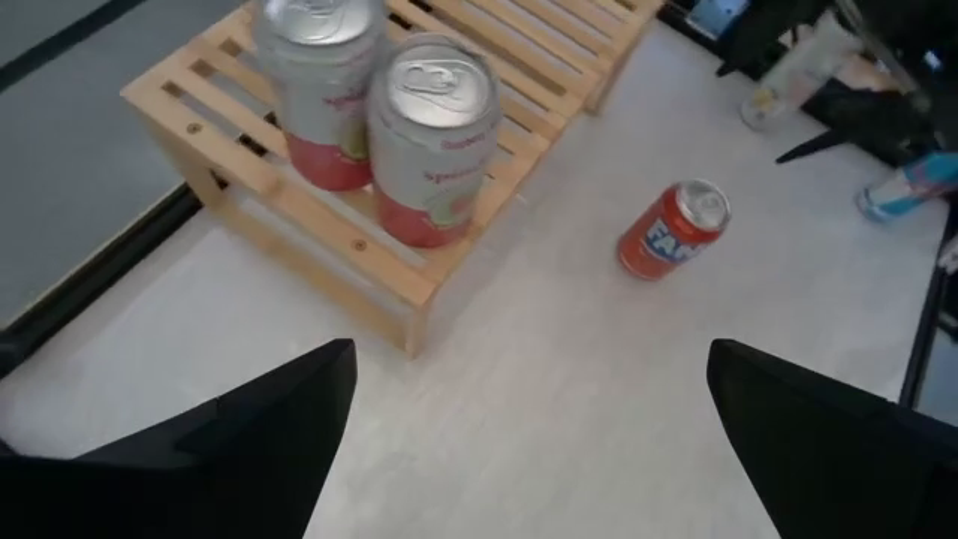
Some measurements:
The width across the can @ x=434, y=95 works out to 6.0 cm.
